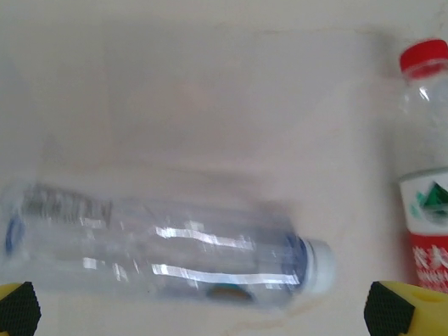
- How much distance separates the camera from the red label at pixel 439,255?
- 208 millimeters
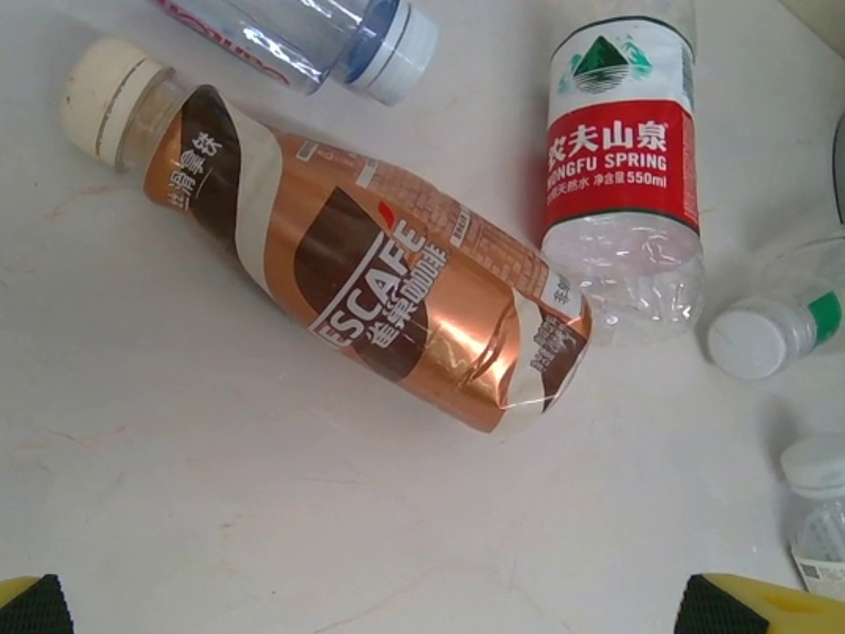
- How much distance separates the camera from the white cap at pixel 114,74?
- 161 millimeters
